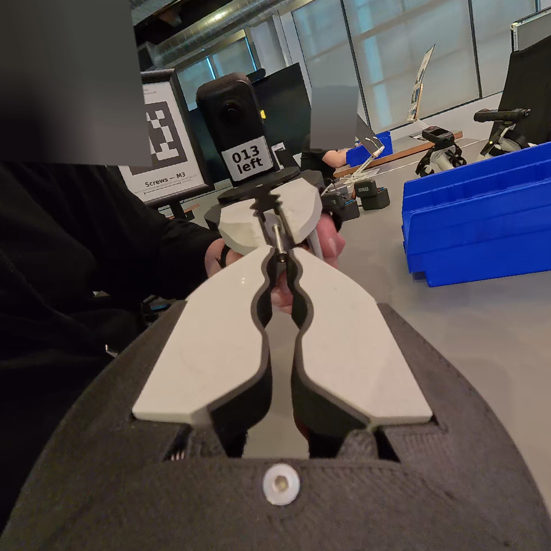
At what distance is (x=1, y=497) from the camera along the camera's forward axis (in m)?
0.200

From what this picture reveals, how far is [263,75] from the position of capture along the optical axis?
360.7cm

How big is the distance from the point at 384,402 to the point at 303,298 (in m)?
0.040

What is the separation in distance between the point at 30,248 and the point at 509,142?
3.590 ft

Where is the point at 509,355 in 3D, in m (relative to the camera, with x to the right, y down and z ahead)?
(0.192, 0.064, 0.249)

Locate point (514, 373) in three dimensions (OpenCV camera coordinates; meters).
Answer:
(0.182, 0.073, 0.232)

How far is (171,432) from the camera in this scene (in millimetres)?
63

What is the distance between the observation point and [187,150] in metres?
0.829

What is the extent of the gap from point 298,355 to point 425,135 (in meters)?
1.030

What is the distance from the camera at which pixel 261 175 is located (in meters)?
0.279

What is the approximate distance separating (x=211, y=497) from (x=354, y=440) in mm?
28

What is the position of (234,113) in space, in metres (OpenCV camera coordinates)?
(-0.032, -0.129, 0.240)

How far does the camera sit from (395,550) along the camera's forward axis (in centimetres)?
4.4

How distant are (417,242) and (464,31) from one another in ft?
17.837

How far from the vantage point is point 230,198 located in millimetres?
243

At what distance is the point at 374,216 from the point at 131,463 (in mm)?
831

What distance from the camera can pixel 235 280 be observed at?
10.5cm

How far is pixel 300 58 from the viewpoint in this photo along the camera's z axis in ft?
14.926
